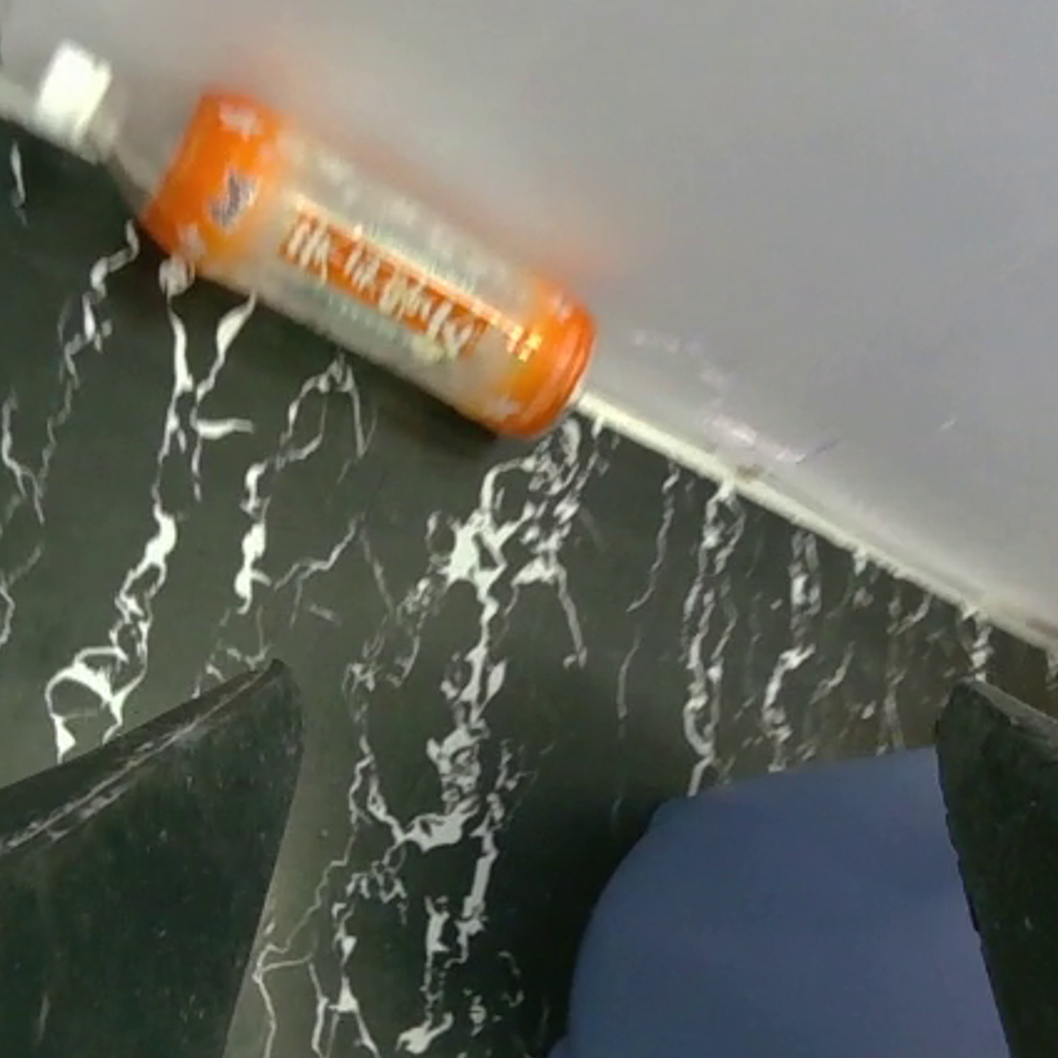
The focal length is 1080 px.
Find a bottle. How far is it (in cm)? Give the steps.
Position in the image: (260, 205)
Edge pixels: (45, 73), (574, 400)
Span in pixels = √((574 - 45)² + (400 - 73)²) = 622 px
Real span ≈ 21.7 cm
Distance = focal length · real span / span in pixels = 1080 · 21.7 / 622 = 37.7 cm
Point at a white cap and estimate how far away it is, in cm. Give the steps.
Position in the image: (76, 73)
Edge pixels: (50, 134), (90, 54)
Span in pixels = √((90 - 50)² + (134 - 54)²) = 89 px
Real span ≈ 3.1 cm
Distance = focal length · real span / span in pixels = 1080 · 3.1 / 89 = 37.6 cm
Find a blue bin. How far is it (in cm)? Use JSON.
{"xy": [782, 1026], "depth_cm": 32.2}
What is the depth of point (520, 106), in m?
0.388
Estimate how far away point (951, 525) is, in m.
0.630
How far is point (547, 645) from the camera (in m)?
0.483
